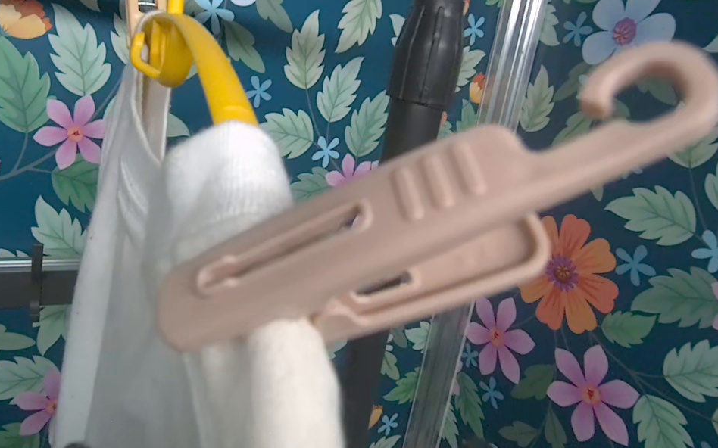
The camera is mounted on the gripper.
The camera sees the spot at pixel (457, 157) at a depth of 8.0 cm.
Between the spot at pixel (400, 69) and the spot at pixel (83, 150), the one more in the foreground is the spot at pixel (400, 69).
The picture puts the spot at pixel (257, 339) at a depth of 8.3 cm.
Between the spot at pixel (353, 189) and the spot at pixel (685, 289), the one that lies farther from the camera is the spot at pixel (685, 289).
